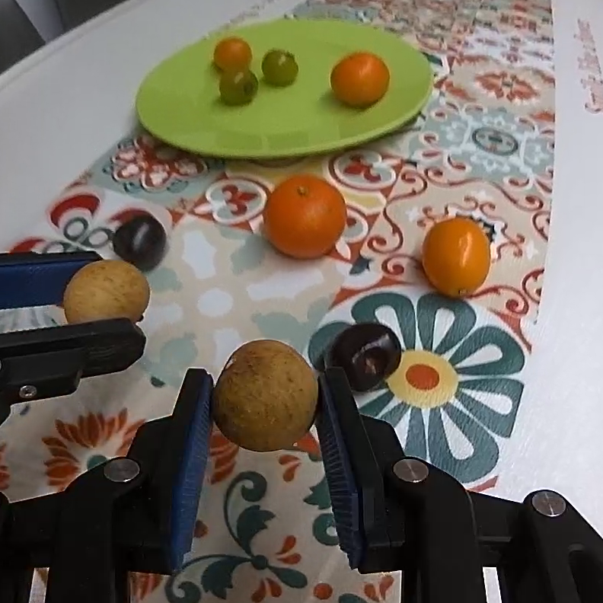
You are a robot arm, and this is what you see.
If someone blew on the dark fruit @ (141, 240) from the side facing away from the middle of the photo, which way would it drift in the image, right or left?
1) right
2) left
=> 1) right
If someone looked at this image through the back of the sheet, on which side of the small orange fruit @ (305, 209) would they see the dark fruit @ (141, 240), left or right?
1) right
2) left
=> 1) right
